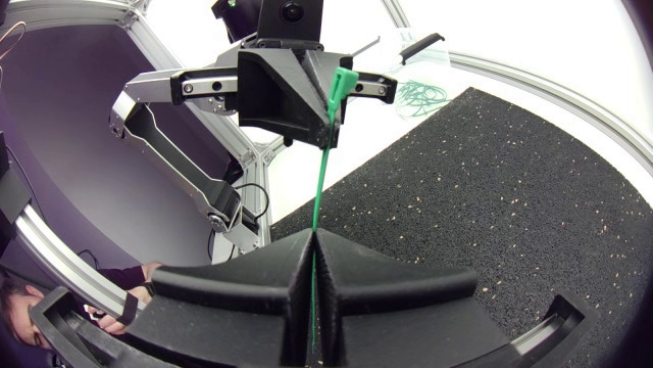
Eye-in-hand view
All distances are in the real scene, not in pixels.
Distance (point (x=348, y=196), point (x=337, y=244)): 37.2 centimetres
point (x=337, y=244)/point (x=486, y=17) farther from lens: point (x=486, y=17)
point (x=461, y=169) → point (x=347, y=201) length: 21.9 centimetres
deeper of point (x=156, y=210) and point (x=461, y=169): point (x=156, y=210)
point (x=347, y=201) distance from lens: 43.7 centimetres
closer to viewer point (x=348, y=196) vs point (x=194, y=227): point (x=348, y=196)
